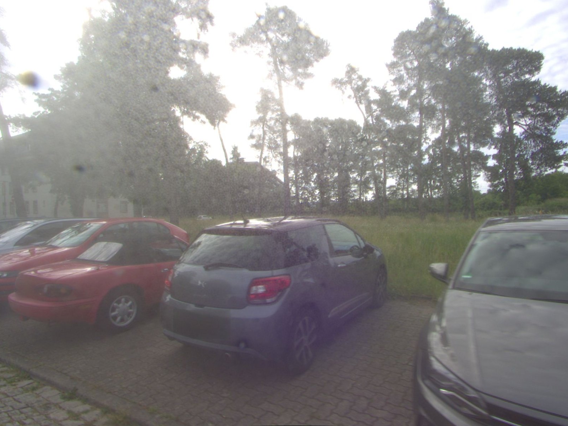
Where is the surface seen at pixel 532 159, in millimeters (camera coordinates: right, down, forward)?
(27036, -5591, 37256)

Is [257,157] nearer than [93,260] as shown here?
No

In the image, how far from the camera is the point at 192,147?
16958mm

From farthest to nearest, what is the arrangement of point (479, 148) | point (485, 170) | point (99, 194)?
point (485, 170) > point (479, 148) > point (99, 194)

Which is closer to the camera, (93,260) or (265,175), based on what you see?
(93,260)

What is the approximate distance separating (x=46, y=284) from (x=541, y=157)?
44912 mm

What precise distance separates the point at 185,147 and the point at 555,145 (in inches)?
1552

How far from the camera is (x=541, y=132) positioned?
128 feet

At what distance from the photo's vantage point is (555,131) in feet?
122

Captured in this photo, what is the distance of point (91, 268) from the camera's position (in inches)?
181

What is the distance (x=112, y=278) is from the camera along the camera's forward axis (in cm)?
457

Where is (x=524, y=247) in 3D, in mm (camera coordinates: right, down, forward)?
(2367, 328, 3356)

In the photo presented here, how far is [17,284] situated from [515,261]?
594 cm

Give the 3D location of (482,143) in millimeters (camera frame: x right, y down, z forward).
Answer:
(24868, -8395, 43121)

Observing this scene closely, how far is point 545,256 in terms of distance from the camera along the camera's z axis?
3886 mm

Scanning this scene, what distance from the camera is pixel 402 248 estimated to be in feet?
30.2

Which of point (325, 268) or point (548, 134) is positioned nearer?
point (325, 268)

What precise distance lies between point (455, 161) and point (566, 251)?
53462mm

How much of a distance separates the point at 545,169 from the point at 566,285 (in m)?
44.0

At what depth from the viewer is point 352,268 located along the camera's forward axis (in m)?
4.33

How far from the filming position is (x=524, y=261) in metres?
3.27

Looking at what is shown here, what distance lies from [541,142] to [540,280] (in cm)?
4309

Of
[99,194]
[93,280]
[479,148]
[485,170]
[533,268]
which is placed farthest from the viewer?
[485,170]
